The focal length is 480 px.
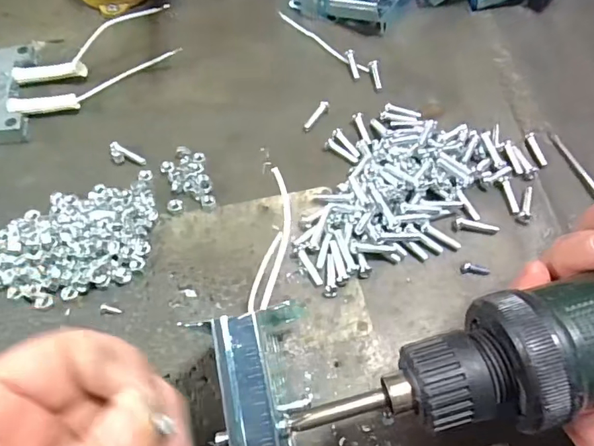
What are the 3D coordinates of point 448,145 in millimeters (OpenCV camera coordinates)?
(89, -45, 283)

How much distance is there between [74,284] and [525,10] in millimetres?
368

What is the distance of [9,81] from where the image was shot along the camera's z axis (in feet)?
1.011

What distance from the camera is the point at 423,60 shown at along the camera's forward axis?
33.9cm

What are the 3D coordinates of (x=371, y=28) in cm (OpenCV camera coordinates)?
(5.4, -14.2, 35.0)

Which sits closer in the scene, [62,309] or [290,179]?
[62,309]

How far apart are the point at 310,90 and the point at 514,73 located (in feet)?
0.467

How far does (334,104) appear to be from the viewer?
31.3cm

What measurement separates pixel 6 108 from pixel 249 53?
16.0 centimetres

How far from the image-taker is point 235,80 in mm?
324

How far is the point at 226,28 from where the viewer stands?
1.159ft

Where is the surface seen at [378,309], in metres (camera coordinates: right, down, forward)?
(0.041, 0.044, 0.244)

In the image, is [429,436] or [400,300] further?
[400,300]

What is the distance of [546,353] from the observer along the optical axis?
13.5 cm

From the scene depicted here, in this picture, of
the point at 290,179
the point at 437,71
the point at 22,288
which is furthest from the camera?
the point at 437,71

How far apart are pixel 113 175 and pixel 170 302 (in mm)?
98

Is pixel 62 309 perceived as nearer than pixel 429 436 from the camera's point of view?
No

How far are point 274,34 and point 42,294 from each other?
234 mm

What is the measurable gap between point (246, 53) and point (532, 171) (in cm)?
20.4

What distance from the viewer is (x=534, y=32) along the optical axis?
0.352 m

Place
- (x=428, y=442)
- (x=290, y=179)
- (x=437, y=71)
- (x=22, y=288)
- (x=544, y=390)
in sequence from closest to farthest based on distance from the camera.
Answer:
(x=544, y=390) → (x=428, y=442) → (x=22, y=288) → (x=290, y=179) → (x=437, y=71)

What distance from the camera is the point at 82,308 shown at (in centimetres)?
24.6

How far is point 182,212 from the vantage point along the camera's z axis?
269 mm
